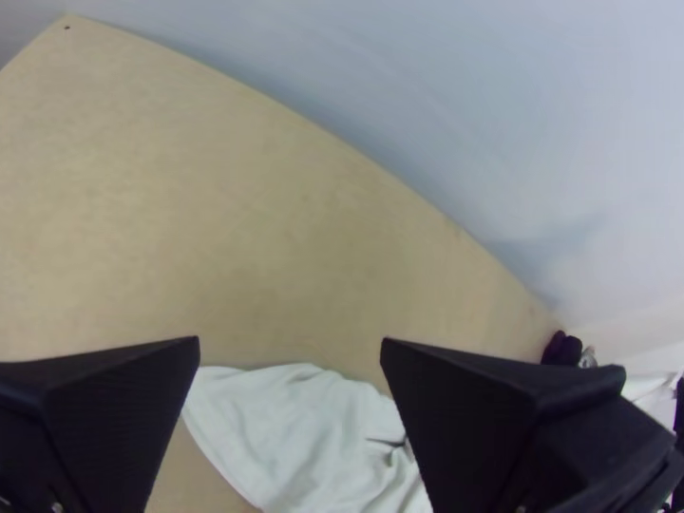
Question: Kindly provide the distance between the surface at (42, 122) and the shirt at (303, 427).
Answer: 35.1 cm.

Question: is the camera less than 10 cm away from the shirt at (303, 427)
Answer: No.

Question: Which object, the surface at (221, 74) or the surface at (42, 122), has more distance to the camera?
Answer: The surface at (221, 74).

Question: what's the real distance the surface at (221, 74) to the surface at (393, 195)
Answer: 24.9 cm.

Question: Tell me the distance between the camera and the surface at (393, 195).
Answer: 40.3 cm.

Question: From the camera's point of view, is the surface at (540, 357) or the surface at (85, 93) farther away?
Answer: The surface at (540, 357).

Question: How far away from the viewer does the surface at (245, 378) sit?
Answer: 23.0 cm.

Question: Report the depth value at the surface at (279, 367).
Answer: 25.0 cm.

